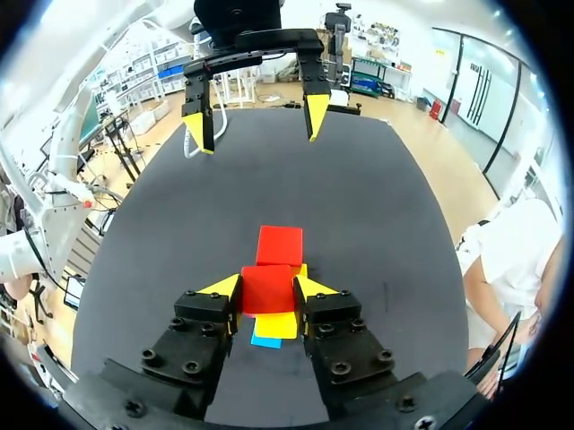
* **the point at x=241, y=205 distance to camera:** 30cm
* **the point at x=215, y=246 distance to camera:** 26cm
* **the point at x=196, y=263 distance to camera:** 24cm
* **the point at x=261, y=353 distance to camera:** 17cm
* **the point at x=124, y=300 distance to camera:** 19cm
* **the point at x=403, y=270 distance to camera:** 22cm
